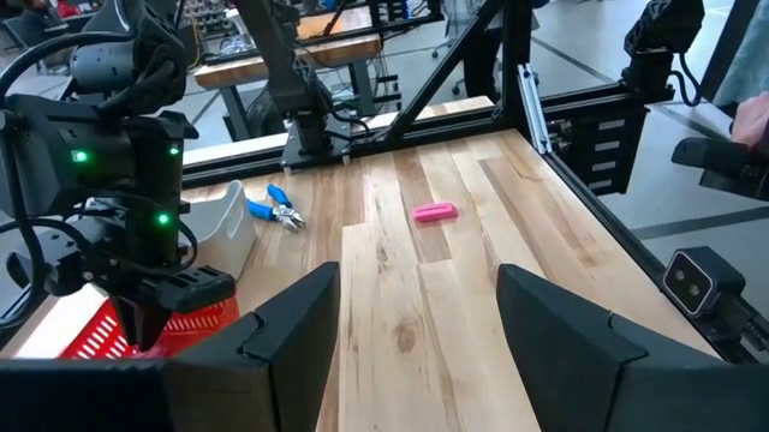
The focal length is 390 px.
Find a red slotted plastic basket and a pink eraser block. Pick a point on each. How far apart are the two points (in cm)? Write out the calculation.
Red slotted plastic basket: pixel (100, 342), depth ≈ 38.7 cm
Pink eraser block: pixel (441, 210), depth ≈ 53.3 cm
Gap in the image plane ≈ 38.8 cm
Depth gap = 53.3 − 38.7 = 14.6 cm
Distance = √(gap in the image plane² + depth gap²) = √(38.8² + 14.6²) = 41.5 cm
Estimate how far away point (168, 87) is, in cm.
30.9
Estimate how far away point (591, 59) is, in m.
2.924
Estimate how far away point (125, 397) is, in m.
0.035
